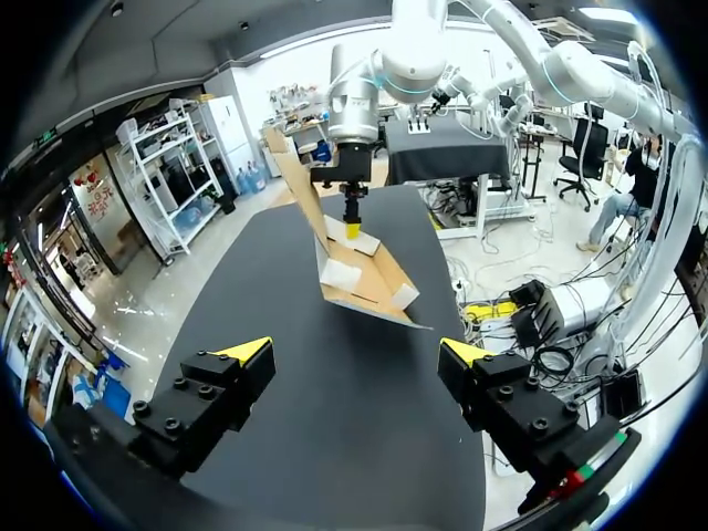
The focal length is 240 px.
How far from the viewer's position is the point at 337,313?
45.2 cm

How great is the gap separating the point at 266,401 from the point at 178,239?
10.048 ft

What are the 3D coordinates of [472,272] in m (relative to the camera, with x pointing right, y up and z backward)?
(0.774, -0.087, -1.415)

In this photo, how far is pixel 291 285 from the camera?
54.0 centimetres

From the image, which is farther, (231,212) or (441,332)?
(231,212)

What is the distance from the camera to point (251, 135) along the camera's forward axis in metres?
3.881

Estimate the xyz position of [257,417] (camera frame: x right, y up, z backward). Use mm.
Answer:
(-169, -271, -307)

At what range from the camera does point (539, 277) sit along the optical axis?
1227 millimetres

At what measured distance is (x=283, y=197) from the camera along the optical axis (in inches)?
64.08

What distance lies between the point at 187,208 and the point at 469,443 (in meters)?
3.706

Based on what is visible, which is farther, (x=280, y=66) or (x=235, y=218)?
(x=280, y=66)

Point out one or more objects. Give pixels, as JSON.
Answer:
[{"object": "box", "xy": [365, 278]}]

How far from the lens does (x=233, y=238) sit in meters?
2.546

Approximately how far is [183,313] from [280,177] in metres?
2.943

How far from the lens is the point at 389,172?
4.322 feet

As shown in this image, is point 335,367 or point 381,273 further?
point 381,273

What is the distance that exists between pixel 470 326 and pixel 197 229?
336.8 cm

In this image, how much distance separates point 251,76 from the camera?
3576 millimetres
